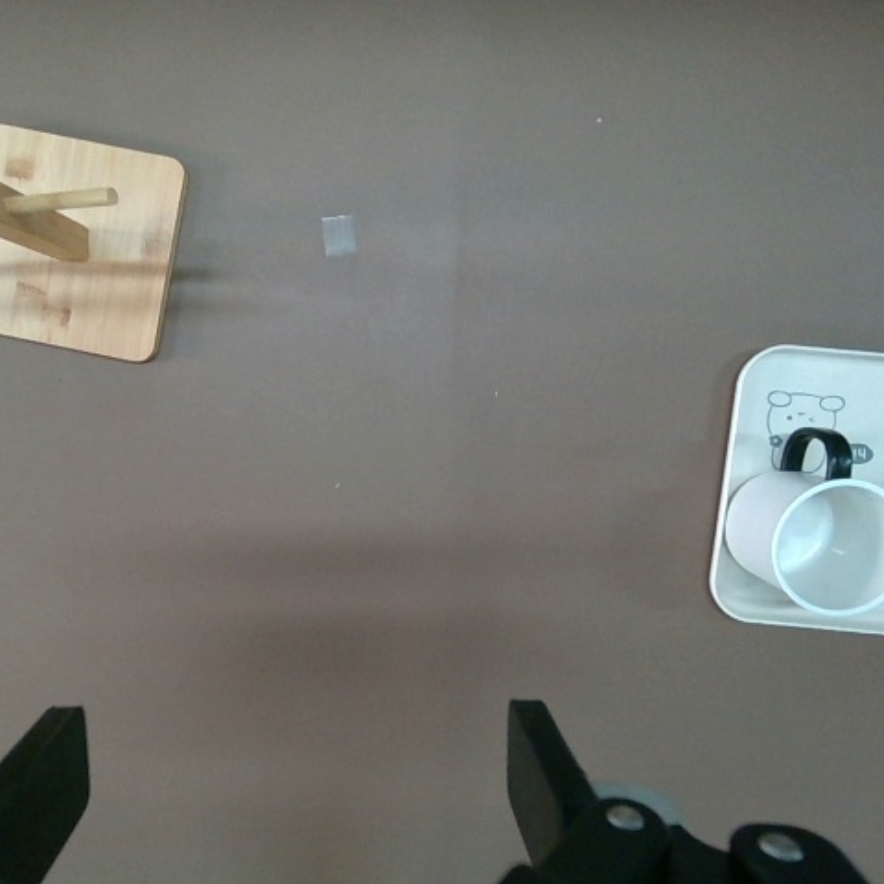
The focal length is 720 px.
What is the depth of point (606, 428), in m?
0.56
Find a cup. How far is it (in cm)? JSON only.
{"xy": [829, 538], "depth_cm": 56.3}
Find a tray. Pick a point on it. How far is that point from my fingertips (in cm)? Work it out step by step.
Where the fingertips would meet: pixel (301, 719), depth ≈ 16.4 cm
Tray: pixel (870, 396), depth ≈ 55.1 cm
Ahead = object depth - fingertip depth = 55.1 - 16.4 = 38.7 cm
Right of the fingertips ≈ 41.9 cm
Down from the fingertips ≈ -10.4 cm
Total distance = sqrt(ahead^2 + right^2 + down^2) = sqrt(38.7^2 + 41.9^2 + (-10.4)^2) = 58.0 cm
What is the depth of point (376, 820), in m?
0.60
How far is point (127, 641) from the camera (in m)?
0.59
